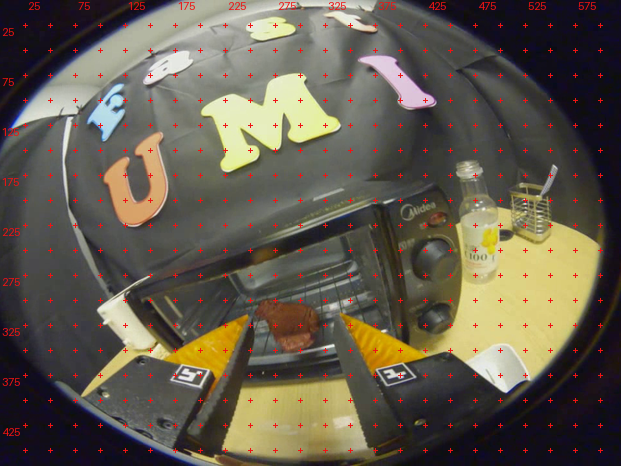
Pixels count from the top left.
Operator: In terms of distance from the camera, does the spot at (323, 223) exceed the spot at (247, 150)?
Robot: No
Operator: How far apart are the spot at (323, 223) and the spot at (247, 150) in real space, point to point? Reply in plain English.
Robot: The Euclidean distance from the spot at (323, 223) to the spot at (247, 150) measures 46.3 cm.
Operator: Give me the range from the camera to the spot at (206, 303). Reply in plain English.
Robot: Looking through the camera, the spot at (206, 303) is about 29.3 cm away.
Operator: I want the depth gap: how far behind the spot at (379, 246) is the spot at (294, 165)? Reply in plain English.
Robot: The additional distance from the camera to the spot at (294, 165), beyond the spot at (379, 246), is 35.3 cm.
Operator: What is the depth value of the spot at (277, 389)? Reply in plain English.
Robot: The estimated depth of the spot at (277, 389) from the camera is 19.4 cm.
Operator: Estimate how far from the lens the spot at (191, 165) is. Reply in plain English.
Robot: Looking through the camera, the spot at (191, 165) is about 49.7 cm away.
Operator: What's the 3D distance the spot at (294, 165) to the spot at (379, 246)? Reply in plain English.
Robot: The 3D distance between the spot at (294, 165) and the spot at (379, 246) comes to 42.2 cm.
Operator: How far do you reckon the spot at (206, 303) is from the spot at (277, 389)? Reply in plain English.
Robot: The distance of the spot at (206, 303) from the spot at (277, 389) is about 19.3 cm.
